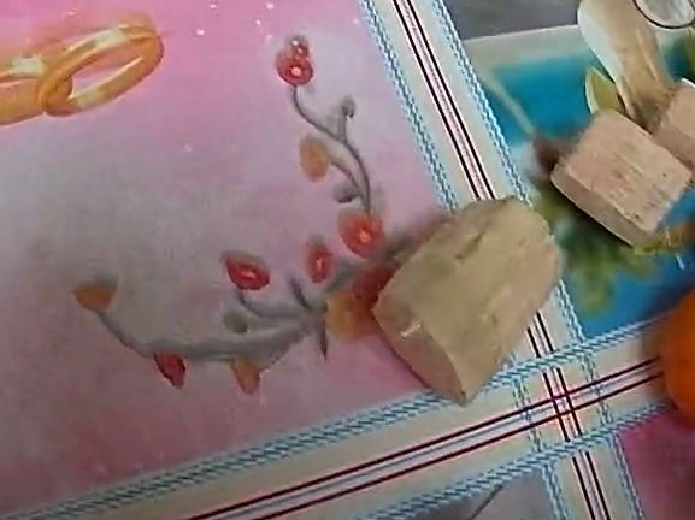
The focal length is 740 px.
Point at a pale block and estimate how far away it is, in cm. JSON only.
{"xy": [457, 307], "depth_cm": 13.0}
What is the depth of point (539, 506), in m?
0.151
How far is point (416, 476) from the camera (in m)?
0.150
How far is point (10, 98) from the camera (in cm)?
15.6
